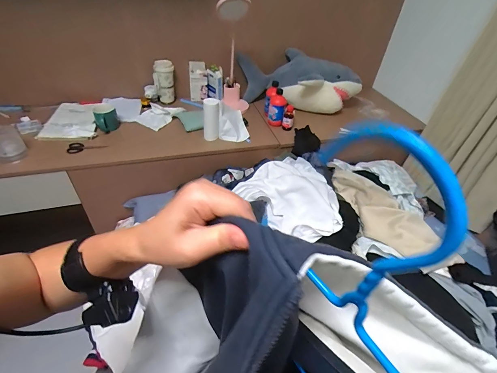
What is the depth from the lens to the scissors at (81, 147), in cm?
104.9
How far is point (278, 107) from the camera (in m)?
1.20
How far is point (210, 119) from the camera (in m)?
1.09
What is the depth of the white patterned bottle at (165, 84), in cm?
128.7
